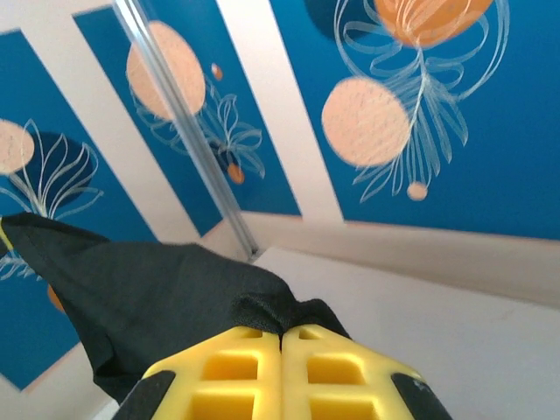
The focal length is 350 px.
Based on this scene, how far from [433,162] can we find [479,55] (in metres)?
0.178

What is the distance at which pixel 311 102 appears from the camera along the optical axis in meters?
0.663

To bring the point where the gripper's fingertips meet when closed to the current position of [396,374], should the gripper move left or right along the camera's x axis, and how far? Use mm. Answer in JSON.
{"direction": "right", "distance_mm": 20}

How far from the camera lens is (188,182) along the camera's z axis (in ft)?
3.165

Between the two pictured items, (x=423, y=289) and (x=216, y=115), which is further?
(x=216, y=115)

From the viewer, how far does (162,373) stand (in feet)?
0.206

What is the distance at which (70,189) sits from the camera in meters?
0.751

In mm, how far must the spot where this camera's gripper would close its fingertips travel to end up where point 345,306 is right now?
691

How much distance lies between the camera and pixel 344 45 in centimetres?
55.9

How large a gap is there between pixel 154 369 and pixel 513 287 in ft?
2.373

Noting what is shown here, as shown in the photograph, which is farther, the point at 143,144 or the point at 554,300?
the point at 143,144

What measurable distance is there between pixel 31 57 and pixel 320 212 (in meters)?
0.695

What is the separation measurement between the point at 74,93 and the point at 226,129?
1.122 ft

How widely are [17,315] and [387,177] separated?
0.787 meters

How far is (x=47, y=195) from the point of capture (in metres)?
0.720

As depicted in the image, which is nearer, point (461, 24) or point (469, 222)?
point (461, 24)

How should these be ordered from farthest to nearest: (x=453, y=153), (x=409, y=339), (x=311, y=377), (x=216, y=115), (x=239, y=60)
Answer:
(x=216, y=115) > (x=239, y=60) > (x=409, y=339) > (x=453, y=153) > (x=311, y=377)

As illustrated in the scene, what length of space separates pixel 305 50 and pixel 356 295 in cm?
51.2

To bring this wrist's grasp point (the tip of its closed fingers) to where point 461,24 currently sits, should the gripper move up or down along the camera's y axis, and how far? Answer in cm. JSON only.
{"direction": "up", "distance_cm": 27.6}

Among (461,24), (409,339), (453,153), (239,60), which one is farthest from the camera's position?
(239,60)

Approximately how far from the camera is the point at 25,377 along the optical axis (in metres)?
0.706

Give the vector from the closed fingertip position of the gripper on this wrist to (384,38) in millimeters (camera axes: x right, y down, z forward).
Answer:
(159, -292, 421)

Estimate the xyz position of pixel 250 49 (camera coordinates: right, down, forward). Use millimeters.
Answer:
(-55, -319, 679)

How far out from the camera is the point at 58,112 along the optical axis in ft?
2.390

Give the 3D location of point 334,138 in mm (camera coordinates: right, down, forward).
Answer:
(111, -141, 679)

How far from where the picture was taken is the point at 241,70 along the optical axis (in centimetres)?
72.3

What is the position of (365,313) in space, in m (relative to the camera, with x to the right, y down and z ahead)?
(0.180, 0.215, 0.711)
